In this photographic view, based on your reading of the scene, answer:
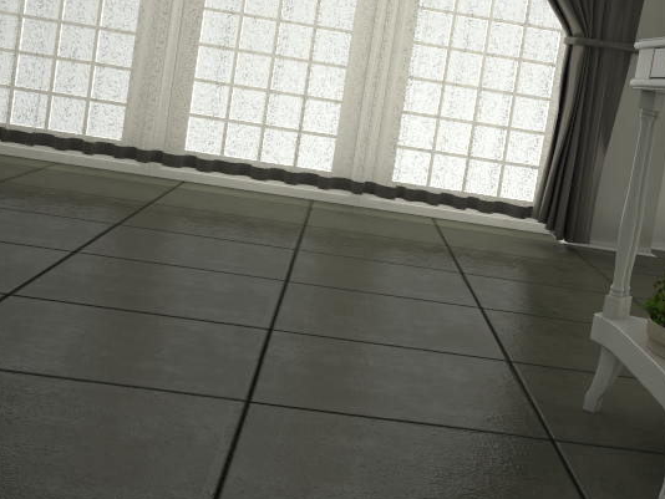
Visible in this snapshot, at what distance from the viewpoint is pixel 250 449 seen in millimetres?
1863

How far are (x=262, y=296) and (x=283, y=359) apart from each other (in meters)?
0.61

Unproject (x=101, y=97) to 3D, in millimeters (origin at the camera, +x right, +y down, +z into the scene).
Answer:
(-1012, -673, 4955)

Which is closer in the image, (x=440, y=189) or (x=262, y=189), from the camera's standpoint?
(x=440, y=189)

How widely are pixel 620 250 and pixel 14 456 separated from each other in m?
1.25

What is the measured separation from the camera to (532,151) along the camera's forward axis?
16.2ft

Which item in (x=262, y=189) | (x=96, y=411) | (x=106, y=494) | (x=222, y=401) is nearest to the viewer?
(x=106, y=494)

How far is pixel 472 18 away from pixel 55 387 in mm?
3273

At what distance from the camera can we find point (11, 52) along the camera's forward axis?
5.02 metres

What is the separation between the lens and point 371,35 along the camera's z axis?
4.96m

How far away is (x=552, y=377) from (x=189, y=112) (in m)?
2.80

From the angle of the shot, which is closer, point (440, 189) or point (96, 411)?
point (96, 411)

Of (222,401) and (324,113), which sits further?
(324,113)

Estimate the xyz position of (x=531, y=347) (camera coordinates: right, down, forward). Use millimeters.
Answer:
(521, 259, 2870)

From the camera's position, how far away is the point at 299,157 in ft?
16.3

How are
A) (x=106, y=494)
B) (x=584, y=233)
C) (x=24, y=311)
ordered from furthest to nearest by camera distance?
(x=584, y=233) → (x=24, y=311) → (x=106, y=494)

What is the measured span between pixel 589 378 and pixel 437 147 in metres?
2.48

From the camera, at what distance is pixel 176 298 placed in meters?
2.89

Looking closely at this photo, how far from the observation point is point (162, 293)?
9.58 feet

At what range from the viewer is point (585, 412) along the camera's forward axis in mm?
2335

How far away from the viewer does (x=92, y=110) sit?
4.95 m

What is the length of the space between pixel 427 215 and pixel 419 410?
10.5 ft

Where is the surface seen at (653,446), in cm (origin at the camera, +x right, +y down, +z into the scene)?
(64, 39, 216)
